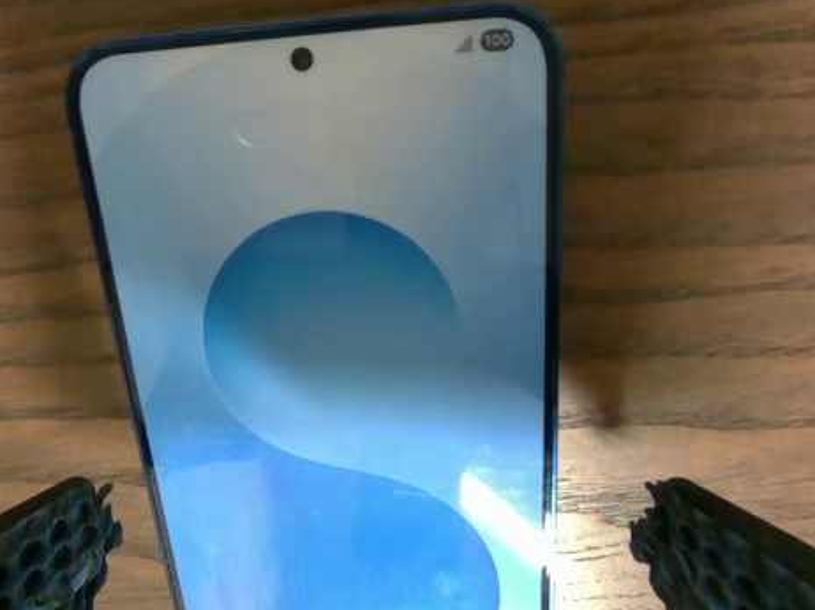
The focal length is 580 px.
1. How much do the fingers need to go left or right to get in line with the phone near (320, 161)?
0.7 centimetres to the left
2. The phone: how far in front of the fingers, along the direction the hand points?
1.7 centimetres
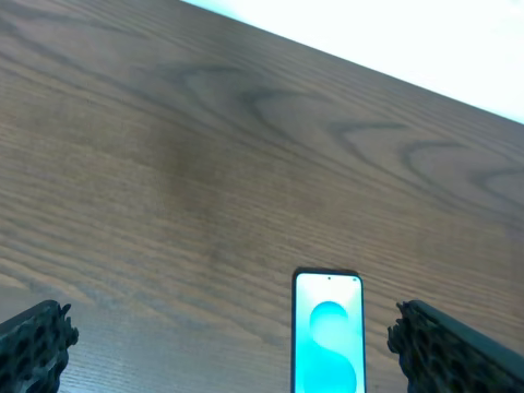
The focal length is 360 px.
3. How much do the fingers need to go left or right to get in line with the phone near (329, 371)?
9.9 centimetres to the right
4. The phone: how far in front of the fingers, along the direction the hand points?
16.3 centimetres
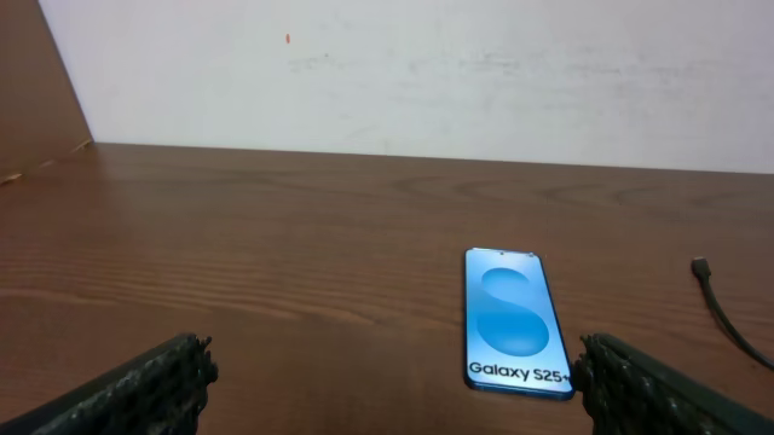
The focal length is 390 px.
5. How much do the fingers need to go left or right to get in line with the phone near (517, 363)?
9.1 centimetres to the right
6. The phone: how far in front of the fingers, along the direction the hand points?
13.4 centimetres
